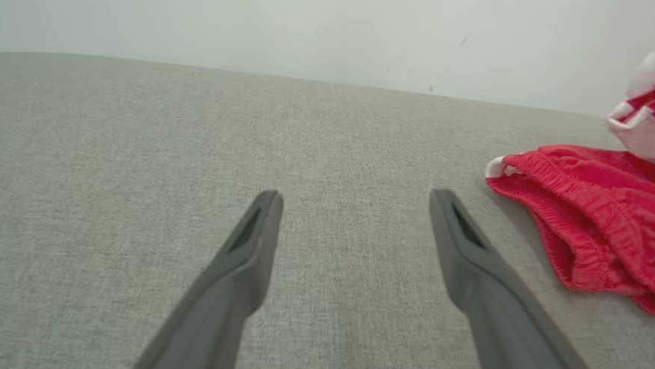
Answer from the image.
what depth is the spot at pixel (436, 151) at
around 278 mm
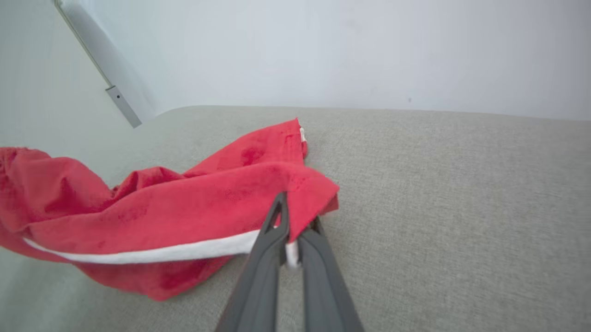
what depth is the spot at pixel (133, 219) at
around 134 mm
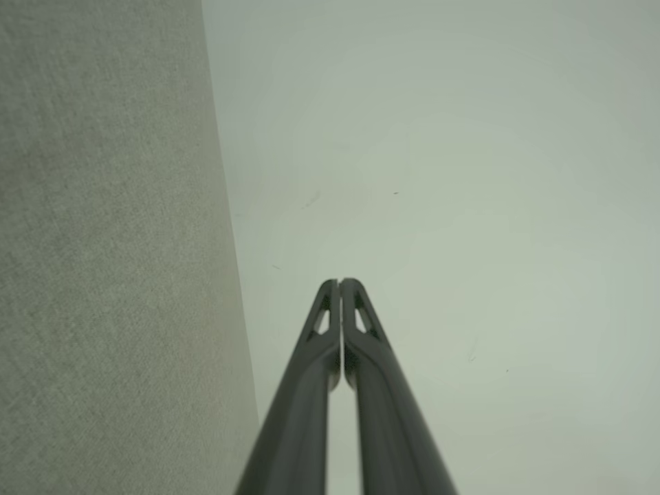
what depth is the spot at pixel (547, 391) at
around 737 mm
